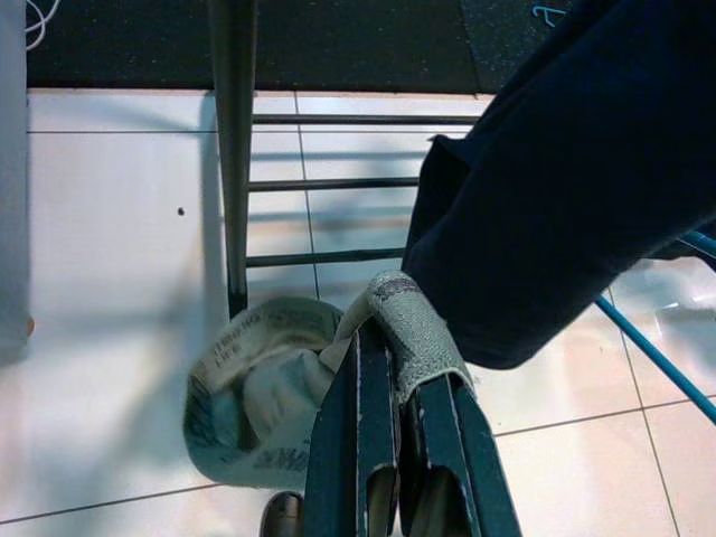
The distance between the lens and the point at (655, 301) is 866 mm.
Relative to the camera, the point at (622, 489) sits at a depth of 734 mm.
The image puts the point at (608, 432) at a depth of 760 mm.
